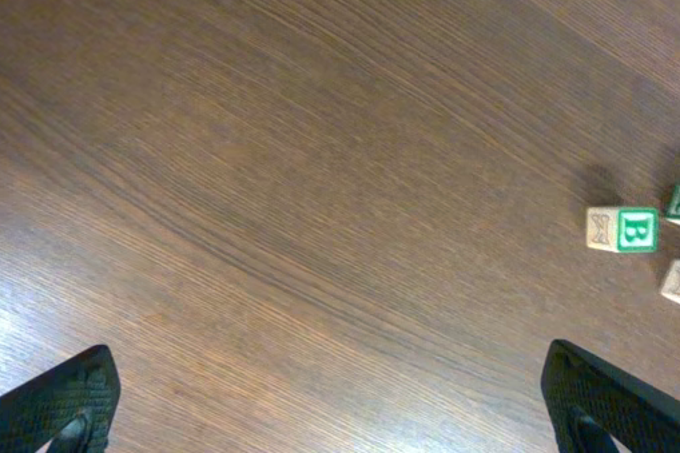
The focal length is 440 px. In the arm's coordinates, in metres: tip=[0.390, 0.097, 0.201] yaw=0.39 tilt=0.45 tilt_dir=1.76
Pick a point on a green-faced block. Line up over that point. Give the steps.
Green-faced block: at (636, 218)
Spot straight below the gripper: (304, 255)
Offset right in the image: about 0.226 m
Offset up in the image: about 0.028 m
Image right, in the arm's axes = (cos(yaw), sin(yaw)) = (cos(0.39), sin(0.39)) = (0.925, 0.380)
Image up, in the arm's axes = (-sin(yaw), cos(yaw)) = (-0.380, 0.925)
Move = offset right * image right + offset up * image up = 0.226 * (0.925, 0.380) + 0.028 * (-0.380, 0.925) = (0.198, 0.112) m
New position = tip + move = (0.390, 0.097) + (0.198, 0.112) = (0.588, 0.209) m
Length of the move = sqrt(0.198^2 + 0.112^2) = 0.227 m
Lined up already (within 0.02 m)? 0.227 >= 0.02, so no
